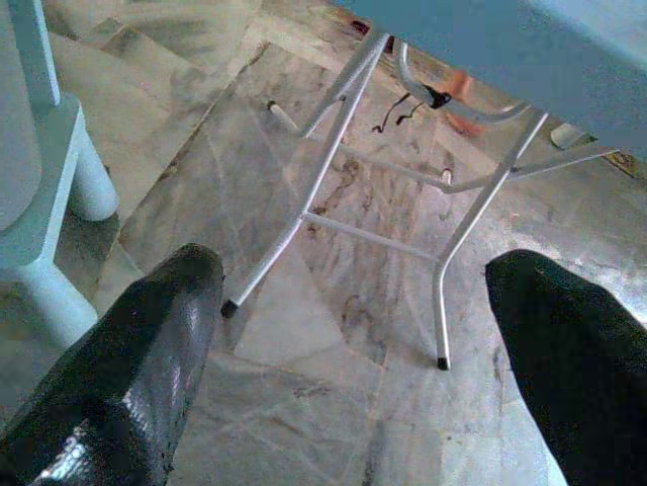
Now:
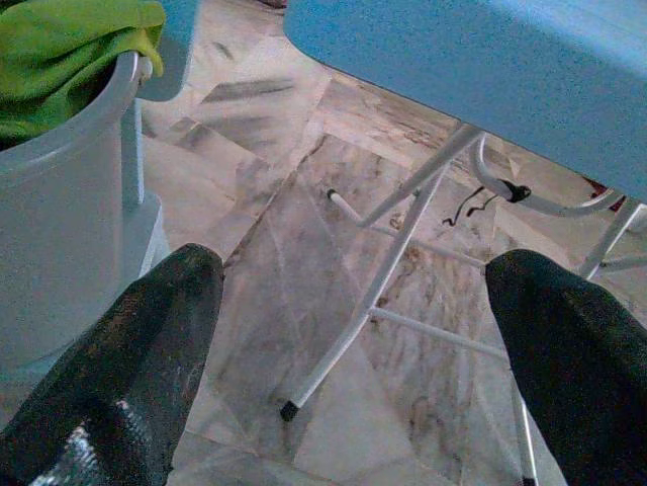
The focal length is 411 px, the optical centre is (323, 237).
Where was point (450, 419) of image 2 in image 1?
[378, 313]
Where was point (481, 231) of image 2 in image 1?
[420, 145]
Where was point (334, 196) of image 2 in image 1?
[274, 108]
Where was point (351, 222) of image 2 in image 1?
[291, 134]
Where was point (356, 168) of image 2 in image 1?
[298, 80]
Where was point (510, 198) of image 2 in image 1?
[432, 105]
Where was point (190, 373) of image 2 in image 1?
on the gripper
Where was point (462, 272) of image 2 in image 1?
[399, 184]
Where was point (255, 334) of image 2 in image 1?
[195, 242]
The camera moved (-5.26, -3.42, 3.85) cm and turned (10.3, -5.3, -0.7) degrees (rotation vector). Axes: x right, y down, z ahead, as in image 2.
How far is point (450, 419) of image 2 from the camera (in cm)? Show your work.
In image 1: (378, 313)
Lens distortion: small
Without the rotation = (378, 313) rotated by (-10.3, 5.3, 0.7) degrees = (420, 396)
Disparity in x = 420 - 450 = -30 px
Pixels from centre = 420 - 323 = 97 px
Depth = (focal length * move right - pixels from centre * move ahead) / disparity = (411 * (-5.26) - 97 * 3.85) / (-30) = (-2161.86 - 373.45) / (-30) = -2535.31 / (-30) = 84.5 cm
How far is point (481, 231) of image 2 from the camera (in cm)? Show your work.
In image 1: (420, 145)
Lens distortion: small
Without the rotation = (420, 145) rotated by (-10.3, 5.3, 0.7) degrees = (459, 220)
Disparity in x = 459 - 481 = -22 px
Pixels from centre = 459 - 323 = 136 px
Depth = (focal length * move right - pixels from centre * move ahead) / disparity = (411 * (-5.26) - 136 * 3.85) / (-22) = (-2161.86 - 523.6) / (-22) = -2685.46 / (-22) = 122.1 cm
